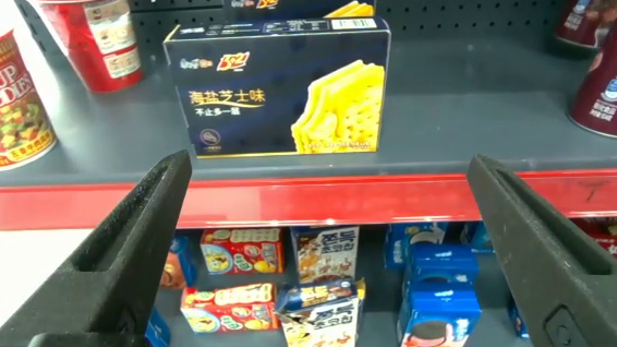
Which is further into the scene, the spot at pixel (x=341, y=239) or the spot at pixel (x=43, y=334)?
My answer is the spot at pixel (x=341, y=239).

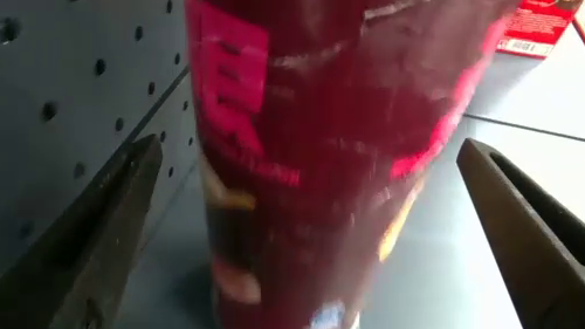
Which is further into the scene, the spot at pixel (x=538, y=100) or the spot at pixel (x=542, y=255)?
My answer is the spot at pixel (x=538, y=100).

